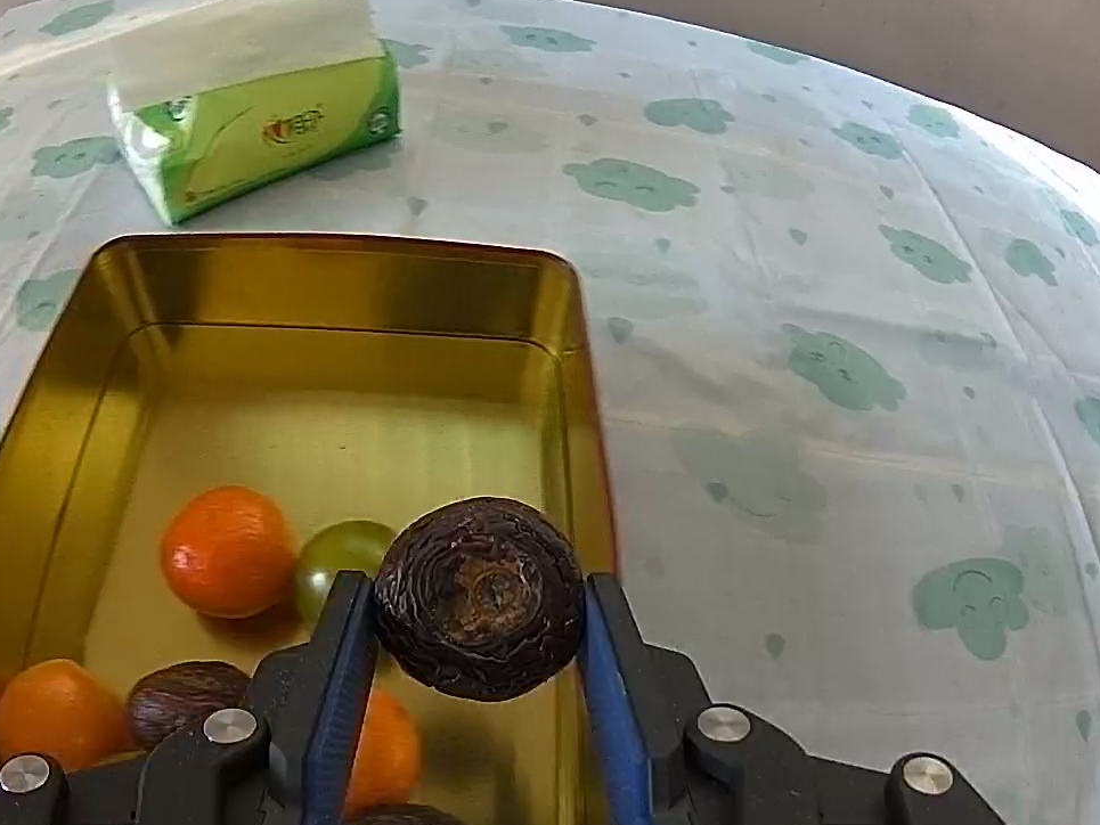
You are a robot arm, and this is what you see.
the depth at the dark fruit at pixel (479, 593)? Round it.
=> 11 cm
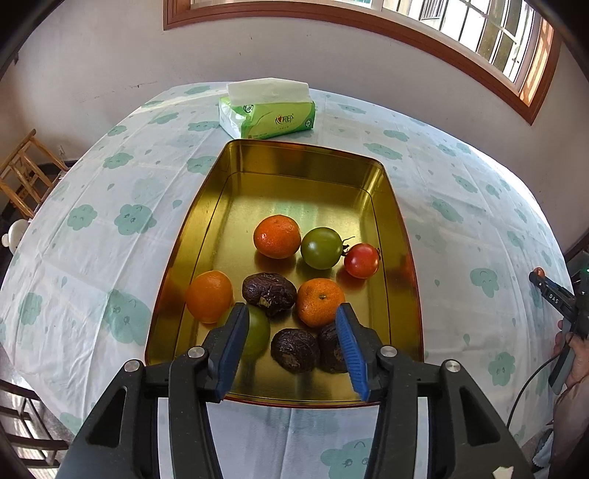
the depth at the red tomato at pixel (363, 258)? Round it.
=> 19 cm
